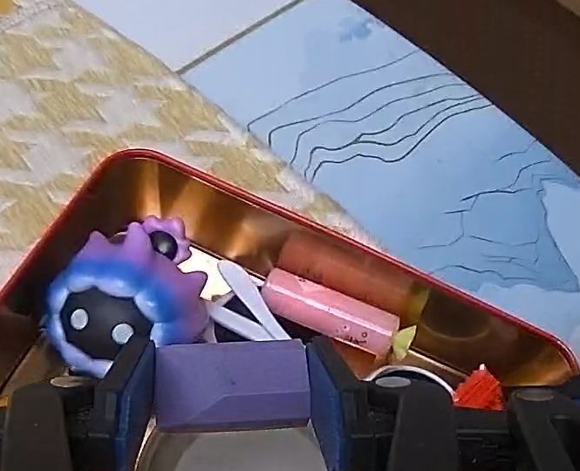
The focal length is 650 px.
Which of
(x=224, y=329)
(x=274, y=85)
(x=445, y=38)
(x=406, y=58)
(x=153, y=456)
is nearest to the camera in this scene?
(x=153, y=456)

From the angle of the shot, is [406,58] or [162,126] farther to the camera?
[406,58]

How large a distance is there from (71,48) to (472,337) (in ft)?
0.802

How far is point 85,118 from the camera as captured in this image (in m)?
0.300

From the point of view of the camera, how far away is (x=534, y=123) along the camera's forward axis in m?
1.445

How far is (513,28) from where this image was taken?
1622 mm

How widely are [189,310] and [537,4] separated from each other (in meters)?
1.816

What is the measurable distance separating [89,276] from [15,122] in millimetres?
136

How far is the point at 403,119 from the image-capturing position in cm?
34.2

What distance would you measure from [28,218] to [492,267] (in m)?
0.213

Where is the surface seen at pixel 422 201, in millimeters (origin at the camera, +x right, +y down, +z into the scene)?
(65, -16, 315)

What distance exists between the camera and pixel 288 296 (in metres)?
0.239

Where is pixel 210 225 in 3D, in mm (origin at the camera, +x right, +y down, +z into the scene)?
(-29, -4, 240)

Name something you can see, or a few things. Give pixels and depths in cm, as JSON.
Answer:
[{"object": "blue patterned mat", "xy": [412, 138], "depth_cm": 33.6}, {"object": "pink tube", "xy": [329, 312], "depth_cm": 23.9}, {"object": "red tin box", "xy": [111, 166], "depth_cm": 21.5}, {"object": "blue-purple spiky toy", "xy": [119, 295], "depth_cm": 19.4}, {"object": "purple block", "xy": [233, 382], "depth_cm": 13.5}]

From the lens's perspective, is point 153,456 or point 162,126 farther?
point 162,126

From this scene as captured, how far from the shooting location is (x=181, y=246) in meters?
0.220

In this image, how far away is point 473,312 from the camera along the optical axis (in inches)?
8.69

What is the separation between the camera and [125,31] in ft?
1.108
